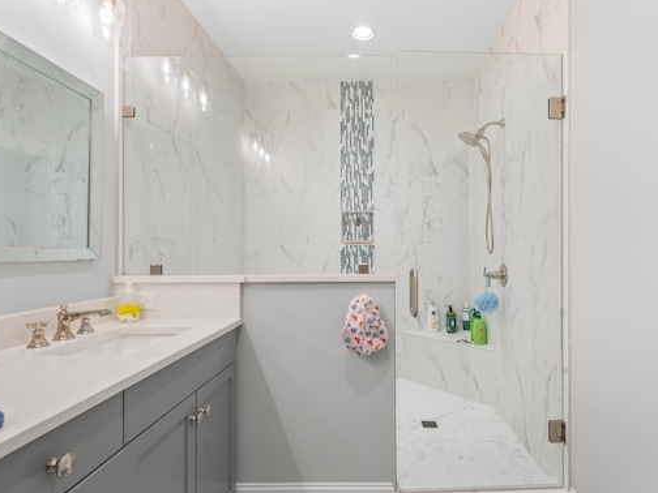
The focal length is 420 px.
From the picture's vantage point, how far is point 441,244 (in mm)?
1995

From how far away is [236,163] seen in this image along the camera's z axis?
84.3 inches

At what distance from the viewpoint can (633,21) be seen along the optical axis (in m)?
1.33

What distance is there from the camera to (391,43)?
285 centimetres

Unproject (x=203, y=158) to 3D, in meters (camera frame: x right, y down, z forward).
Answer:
(-0.65, -0.46, 2.25)

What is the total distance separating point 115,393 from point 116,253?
116cm

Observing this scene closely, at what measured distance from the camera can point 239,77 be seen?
2.16 m

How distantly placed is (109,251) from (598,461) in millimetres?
2192

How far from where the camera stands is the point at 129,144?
2.04m

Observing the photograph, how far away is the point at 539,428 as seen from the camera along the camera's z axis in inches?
75.0

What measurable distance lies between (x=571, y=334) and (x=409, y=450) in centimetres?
90

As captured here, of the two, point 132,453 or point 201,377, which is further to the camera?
point 201,377

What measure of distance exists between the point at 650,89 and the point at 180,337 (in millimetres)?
1740

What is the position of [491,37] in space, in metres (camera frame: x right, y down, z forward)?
(1.10, -1.40, 2.77)

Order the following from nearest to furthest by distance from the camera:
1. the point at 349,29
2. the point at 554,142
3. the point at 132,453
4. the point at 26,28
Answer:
the point at 132,453 < the point at 26,28 < the point at 554,142 < the point at 349,29

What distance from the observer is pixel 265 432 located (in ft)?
6.21

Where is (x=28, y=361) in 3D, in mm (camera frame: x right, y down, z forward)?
(-826, 320, 1222)

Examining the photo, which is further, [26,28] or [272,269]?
[272,269]

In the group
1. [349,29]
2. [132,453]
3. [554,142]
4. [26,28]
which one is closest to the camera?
[132,453]

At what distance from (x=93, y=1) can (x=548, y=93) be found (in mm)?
2010

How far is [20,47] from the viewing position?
4.75ft

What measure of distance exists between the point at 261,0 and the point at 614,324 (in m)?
2.42

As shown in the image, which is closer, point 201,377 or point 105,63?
point 201,377
